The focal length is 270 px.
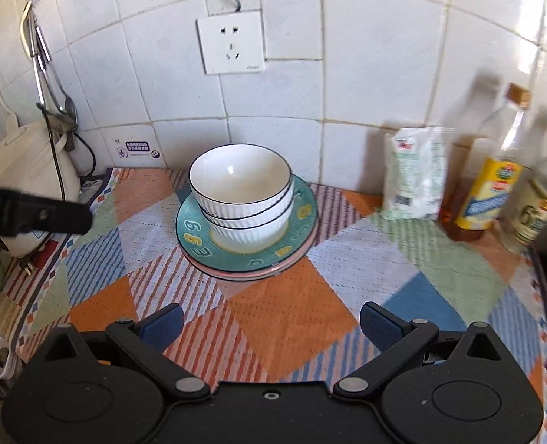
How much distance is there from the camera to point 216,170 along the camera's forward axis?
34.4 centimetres

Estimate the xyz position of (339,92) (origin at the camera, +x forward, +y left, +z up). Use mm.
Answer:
(345, -90, 179)

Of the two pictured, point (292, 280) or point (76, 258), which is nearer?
point (292, 280)

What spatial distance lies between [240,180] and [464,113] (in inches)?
13.10

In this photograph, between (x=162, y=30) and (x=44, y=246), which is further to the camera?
(x=44, y=246)

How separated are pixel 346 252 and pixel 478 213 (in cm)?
21.3

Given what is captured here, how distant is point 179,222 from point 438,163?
38.3 cm

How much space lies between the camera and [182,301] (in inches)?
13.58

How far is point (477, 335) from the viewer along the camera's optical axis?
69mm

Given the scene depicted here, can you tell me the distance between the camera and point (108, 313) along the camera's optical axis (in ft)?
1.10

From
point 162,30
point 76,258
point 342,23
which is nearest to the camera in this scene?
point 342,23

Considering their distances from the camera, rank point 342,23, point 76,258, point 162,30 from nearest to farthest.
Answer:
point 342,23
point 162,30
point 76,258

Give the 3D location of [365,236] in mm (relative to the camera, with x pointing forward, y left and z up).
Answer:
(396, -136, -20)

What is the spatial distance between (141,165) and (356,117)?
0.43 meters

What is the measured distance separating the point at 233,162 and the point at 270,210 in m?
0.10

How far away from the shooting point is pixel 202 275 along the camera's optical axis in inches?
14.59

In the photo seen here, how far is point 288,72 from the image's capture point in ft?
1.12

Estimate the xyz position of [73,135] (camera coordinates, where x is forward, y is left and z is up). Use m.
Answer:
(0.462, 0.427, 0.196)

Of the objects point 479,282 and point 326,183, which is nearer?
point 479,282

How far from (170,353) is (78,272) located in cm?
24.3

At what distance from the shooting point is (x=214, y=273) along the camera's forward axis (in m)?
0.32

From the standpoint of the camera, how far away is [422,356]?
0.07m

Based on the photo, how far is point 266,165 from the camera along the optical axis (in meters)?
0.35
